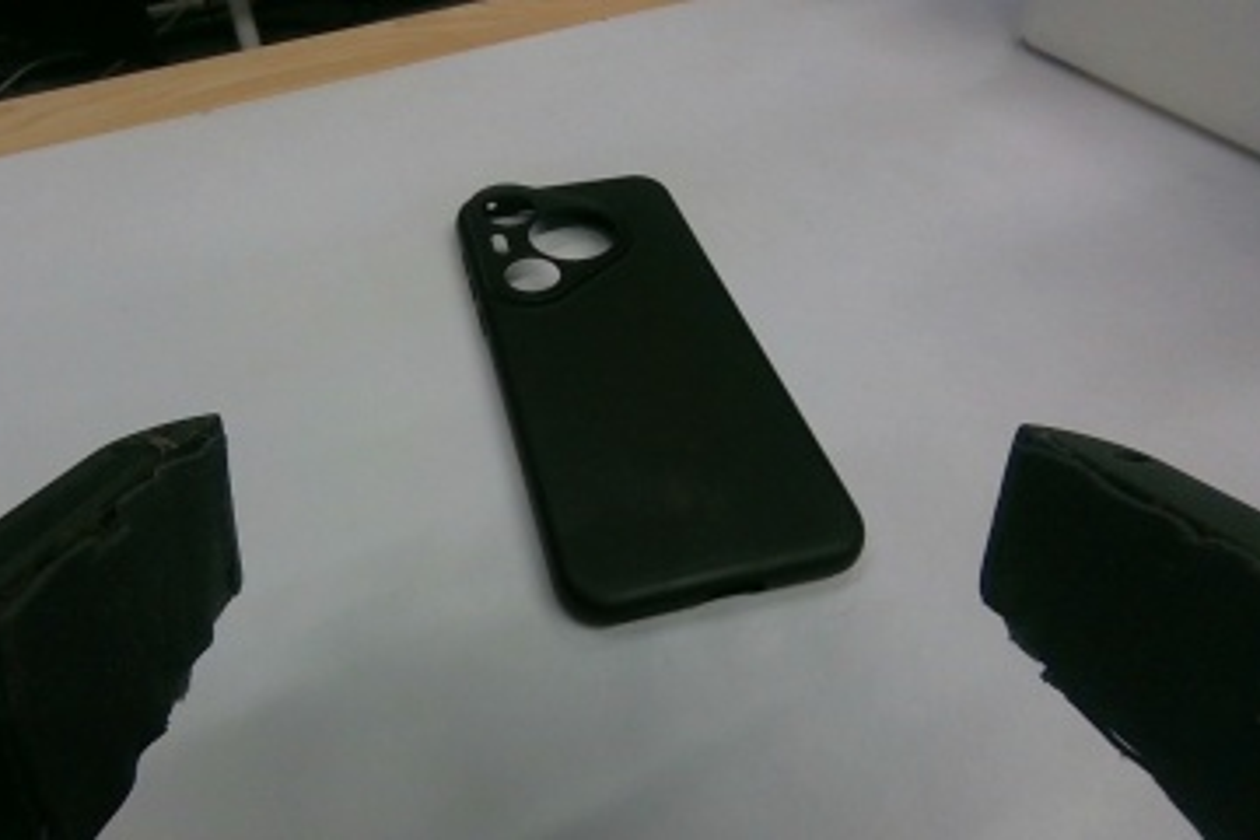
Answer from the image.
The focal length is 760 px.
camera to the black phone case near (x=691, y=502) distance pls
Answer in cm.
The camera is 18.6 cm from the black phone case near (x=691, y=502).
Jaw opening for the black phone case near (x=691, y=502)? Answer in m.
0.075 m
